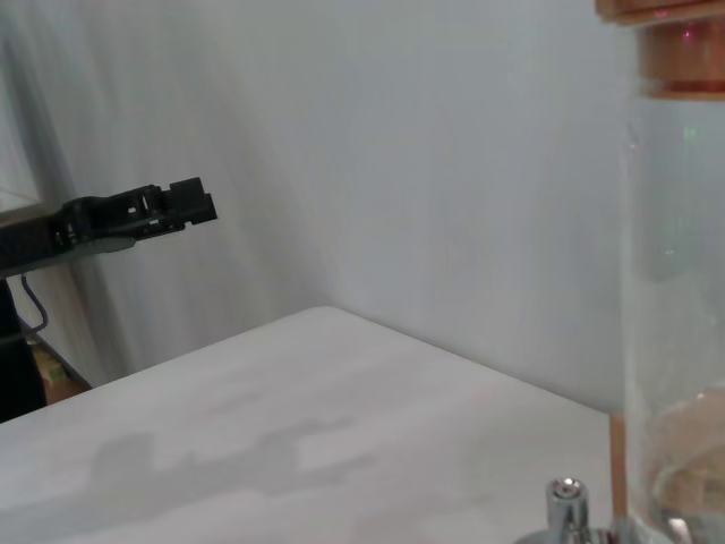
Question: Which is at a greater distance from the camera, point (x=215, y=455) or point (x=107, y=44)?
Answer: point (x=107, y=44)

Question: Is point (x=27, y=118) farther from the camera than point (x=423, y=256), or is it the other way around?
Answer: point (x=27, y=118)

Question: Which of these two is further from the camera: point (x=110, y=390), point (x=93, y=70)?
Answer: point (x=93, y=70)

